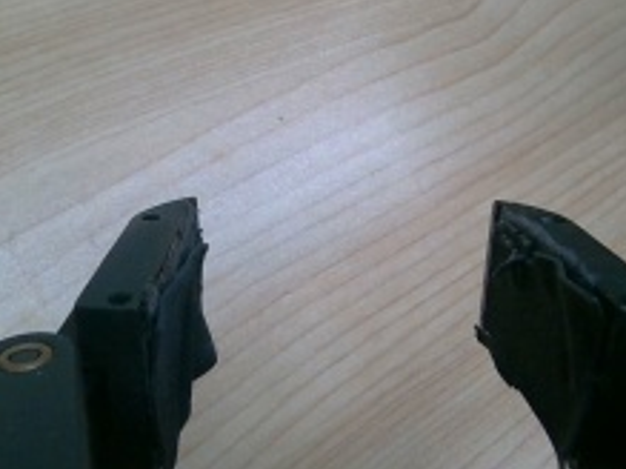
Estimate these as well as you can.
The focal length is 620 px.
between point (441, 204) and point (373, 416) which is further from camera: Of the pair point (441, 204) and point (373, 416), the one farther out is point (441, 204).
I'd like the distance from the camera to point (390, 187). The photo places point (390, 187) at a depth of 172 mm.
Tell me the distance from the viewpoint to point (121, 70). The scene depth at point (121, 70) is 156 mm.
